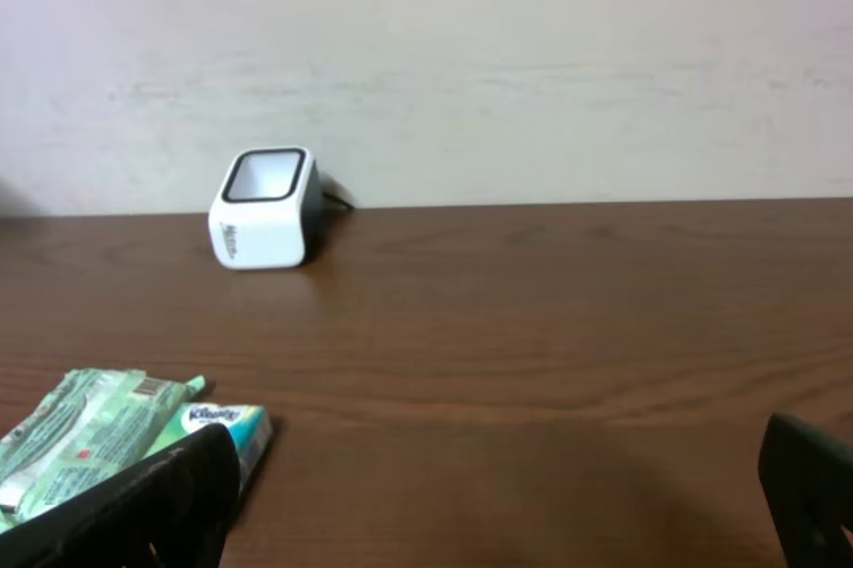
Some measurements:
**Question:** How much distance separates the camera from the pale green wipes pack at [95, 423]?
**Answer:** about 28.6 centimeters

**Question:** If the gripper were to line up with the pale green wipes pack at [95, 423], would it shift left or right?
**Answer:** left

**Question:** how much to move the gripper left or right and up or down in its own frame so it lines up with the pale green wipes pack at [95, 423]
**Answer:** left 22.3 centimeters, down 12.0 centimeters

